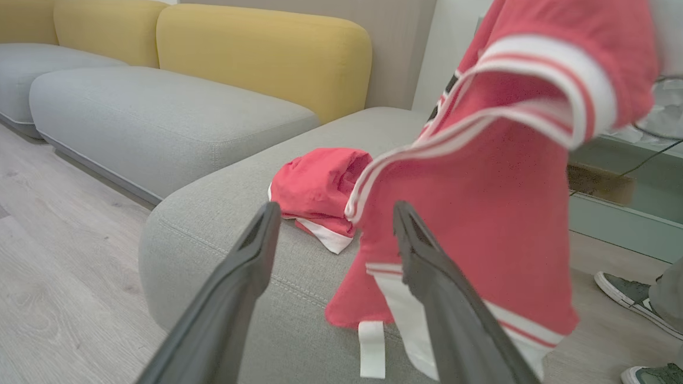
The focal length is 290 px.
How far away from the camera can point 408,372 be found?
32.9 centimetres

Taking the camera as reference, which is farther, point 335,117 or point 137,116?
point 335,117

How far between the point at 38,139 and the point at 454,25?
6.691ft

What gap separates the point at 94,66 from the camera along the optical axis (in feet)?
4.24

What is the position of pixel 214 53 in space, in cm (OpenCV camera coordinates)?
(-59.5, -64.9, 131.3)

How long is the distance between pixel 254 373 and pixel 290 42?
43.38 inches

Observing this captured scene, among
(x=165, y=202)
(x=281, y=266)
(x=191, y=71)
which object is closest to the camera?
(x=281, y=266)

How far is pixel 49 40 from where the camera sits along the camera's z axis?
6.135 ft

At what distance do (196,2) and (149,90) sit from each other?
0.98 m

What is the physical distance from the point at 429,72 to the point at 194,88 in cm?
104.3

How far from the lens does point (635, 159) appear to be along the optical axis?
1.05m

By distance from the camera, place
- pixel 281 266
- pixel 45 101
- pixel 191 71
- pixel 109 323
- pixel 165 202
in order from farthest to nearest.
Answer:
pixel 191 71 > pixel 45 101 > pixel 109 323 > pixel 165 202 > pixel 281 266

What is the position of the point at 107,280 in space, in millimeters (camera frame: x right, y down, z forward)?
(-590, 223, 727)

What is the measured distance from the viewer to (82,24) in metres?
1.70

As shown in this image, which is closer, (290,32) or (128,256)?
(128,256)

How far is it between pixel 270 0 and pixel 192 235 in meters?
1.39

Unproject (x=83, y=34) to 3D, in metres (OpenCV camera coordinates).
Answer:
(-1.646, -1.003, 1.720)

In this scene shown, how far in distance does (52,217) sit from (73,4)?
68.04 inches

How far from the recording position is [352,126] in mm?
923

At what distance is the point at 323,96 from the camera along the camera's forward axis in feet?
3.70

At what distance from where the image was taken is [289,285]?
376 mm

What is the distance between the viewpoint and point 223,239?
1.382 ft
